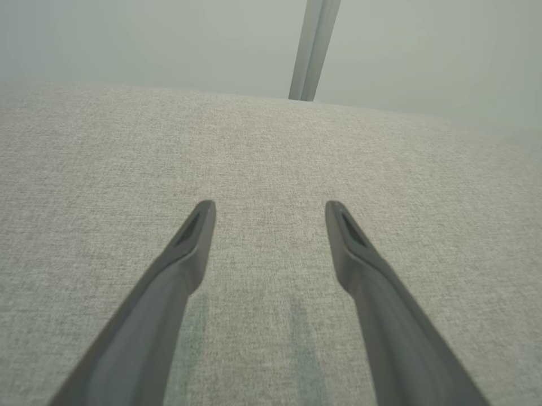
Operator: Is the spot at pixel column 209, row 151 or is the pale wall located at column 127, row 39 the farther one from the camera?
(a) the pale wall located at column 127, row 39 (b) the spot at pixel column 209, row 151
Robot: a
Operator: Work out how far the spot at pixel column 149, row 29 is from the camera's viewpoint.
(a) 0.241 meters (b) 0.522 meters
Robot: b
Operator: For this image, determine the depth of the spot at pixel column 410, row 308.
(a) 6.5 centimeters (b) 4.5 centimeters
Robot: a
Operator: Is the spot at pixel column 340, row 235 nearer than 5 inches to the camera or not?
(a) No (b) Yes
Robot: b
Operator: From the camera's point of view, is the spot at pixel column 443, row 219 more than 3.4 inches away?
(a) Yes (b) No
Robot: a
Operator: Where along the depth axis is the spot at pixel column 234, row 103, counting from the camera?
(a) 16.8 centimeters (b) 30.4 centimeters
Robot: b
